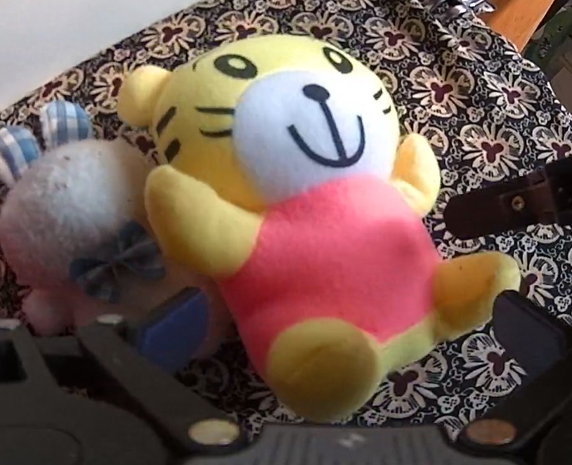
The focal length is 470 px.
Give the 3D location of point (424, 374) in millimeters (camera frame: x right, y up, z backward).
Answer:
(67, -73, -219)

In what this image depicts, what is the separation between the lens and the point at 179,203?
147mm

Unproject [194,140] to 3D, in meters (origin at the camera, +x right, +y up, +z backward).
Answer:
(-0.034, 0.032, -0.164)

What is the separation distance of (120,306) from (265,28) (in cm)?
20.3

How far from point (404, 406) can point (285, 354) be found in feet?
0.33

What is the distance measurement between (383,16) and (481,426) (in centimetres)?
30.3

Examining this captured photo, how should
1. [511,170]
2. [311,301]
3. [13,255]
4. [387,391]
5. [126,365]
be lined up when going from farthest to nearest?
[511,170] > [387,391] > [13,255] > [311,301] > [126,365]

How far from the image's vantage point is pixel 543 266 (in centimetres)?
23.5

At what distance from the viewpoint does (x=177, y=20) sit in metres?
0.28

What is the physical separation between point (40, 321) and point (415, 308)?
0.16m

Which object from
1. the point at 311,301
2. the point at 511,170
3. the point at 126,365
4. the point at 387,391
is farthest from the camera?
the point at 511,170

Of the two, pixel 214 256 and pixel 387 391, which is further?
pixel 387 391

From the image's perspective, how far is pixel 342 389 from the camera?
0.472 feet

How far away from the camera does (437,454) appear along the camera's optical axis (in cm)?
5.8

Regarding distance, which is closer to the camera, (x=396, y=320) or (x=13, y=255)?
(x=396, y=320)

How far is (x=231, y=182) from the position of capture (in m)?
0.16

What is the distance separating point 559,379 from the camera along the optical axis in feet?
0.22

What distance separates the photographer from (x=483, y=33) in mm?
289

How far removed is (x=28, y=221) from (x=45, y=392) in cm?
12.4

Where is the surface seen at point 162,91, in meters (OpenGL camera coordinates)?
(-0.052, 0.056, -0.181)

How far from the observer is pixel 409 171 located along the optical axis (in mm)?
197

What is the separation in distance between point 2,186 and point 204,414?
23.4 cm
